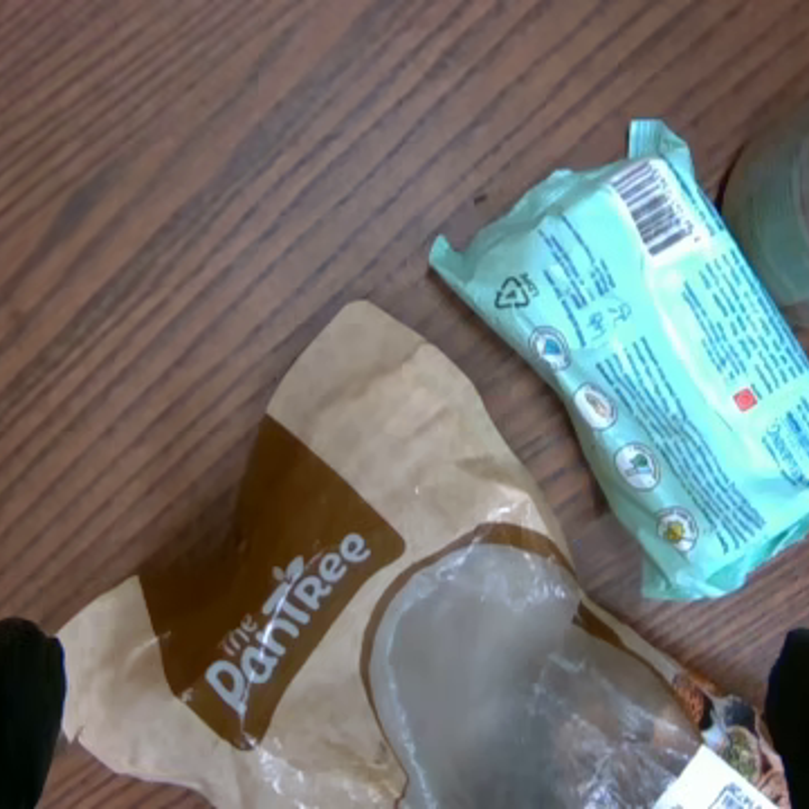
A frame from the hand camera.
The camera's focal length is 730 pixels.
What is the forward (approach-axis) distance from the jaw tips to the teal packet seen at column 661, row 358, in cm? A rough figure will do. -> 12
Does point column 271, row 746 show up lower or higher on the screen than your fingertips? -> Lower
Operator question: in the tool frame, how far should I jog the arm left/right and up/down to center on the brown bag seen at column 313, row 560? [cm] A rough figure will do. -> 2 left and 5 down
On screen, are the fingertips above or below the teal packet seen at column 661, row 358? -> Below
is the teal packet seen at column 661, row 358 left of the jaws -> No
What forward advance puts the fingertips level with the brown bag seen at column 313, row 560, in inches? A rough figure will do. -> 3
